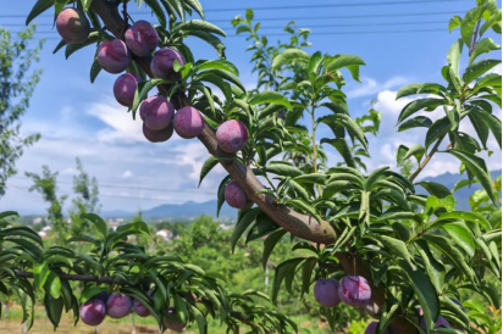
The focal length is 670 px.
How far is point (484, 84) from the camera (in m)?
0.934
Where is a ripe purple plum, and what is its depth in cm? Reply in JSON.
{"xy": [72, 26], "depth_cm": 87.6}
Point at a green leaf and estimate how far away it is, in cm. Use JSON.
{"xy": [424, 294], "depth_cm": 85.9}
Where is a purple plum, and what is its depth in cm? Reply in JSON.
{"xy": [142, 39], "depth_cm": 87.3}
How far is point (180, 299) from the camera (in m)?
0.991
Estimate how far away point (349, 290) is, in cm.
92.0
